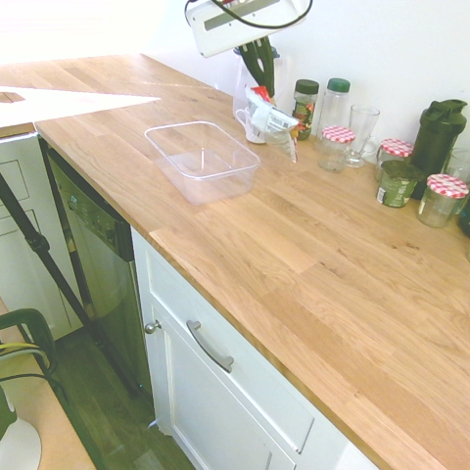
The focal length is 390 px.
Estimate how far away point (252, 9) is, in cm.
61.9
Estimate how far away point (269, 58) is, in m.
0.676
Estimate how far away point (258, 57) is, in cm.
66.6
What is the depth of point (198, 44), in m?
0.682
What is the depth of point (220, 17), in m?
0.643
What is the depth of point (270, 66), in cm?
68.2
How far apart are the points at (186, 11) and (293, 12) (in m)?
0.197
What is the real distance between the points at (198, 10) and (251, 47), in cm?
10.5
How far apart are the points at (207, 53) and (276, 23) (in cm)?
14.0
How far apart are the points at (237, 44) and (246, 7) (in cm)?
5.9
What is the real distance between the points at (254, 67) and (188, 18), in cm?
14.2
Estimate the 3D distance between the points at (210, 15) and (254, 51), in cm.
9.2
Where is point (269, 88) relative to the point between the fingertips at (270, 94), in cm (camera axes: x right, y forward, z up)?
-0.2, -1.8, 0.4
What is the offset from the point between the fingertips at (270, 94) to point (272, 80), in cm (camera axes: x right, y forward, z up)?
0.3, -1.8, 1.8
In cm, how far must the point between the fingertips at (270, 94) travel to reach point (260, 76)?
3.8
